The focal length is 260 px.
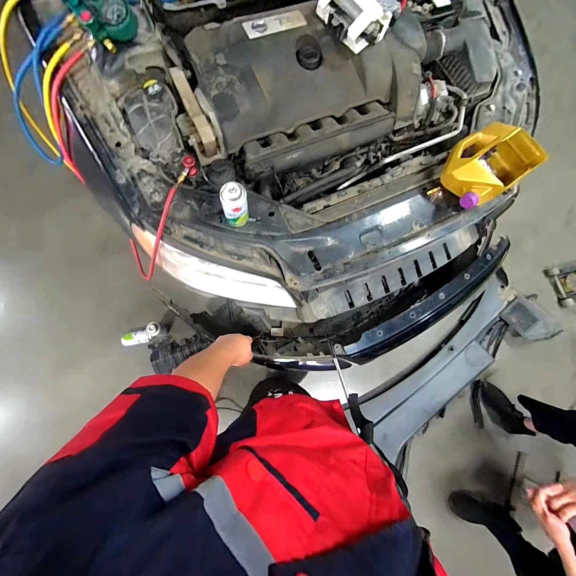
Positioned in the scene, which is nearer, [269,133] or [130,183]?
[130,183]

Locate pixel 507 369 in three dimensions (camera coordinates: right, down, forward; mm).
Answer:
(1267, 469, 1500)

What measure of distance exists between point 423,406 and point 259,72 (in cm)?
157.8

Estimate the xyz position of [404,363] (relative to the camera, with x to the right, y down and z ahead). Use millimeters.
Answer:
(629, 405, 1404)

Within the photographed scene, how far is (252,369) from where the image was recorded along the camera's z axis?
4.417 feet

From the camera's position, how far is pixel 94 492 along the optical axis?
166 millimetres

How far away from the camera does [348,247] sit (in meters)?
0.80

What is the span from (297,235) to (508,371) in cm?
157.4

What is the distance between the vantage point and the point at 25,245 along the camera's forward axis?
1465mm

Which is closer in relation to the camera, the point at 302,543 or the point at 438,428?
the point at 302,543

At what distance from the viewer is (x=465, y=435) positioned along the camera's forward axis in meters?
1.40

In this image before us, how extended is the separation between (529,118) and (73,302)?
221.5 cm

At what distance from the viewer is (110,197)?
0.75m

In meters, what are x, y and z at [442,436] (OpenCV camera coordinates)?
(0.845, 0.816, 1.427)

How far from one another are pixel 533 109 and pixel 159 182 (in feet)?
4.58

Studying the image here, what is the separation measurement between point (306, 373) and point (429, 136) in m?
1.20

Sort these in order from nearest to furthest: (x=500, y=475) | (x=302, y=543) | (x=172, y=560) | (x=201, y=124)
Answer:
(x=172, y=560)
(x=302, y=543)
(x=201, y=124)
(x=500, y=475)

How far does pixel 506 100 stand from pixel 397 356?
1190 mm

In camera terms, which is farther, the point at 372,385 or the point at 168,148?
the point at 372,385

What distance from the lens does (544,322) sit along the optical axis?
1500 mm

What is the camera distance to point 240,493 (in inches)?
7.68

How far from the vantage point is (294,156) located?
805 mm

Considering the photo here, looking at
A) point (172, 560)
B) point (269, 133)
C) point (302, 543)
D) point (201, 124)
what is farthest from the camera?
point (269, 133)
